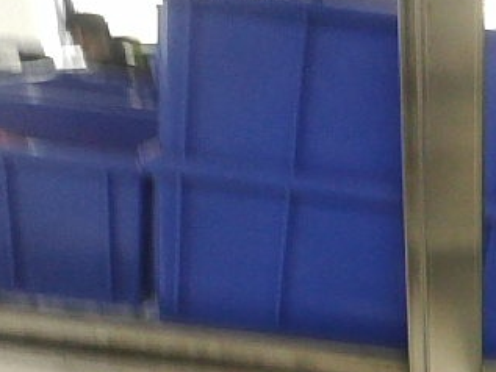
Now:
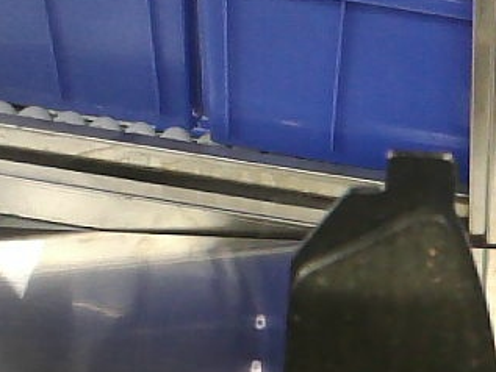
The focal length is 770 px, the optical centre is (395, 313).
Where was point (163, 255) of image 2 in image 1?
out of view
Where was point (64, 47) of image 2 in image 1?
[24, 238]
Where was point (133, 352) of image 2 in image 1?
out of view
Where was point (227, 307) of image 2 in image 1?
out of view
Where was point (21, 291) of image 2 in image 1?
out of view
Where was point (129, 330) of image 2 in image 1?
out of view
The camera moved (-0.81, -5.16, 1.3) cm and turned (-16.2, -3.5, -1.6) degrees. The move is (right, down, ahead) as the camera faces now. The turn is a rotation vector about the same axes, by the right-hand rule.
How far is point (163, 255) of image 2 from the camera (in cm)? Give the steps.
Match in image 1: out of view, so can't triangulate
Estimated depth ≈ 67.0 cm
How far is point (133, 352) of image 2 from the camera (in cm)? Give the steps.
Match in image 1: out of view, so can't triangulate
Estimated depth ≈ 56.3 cm
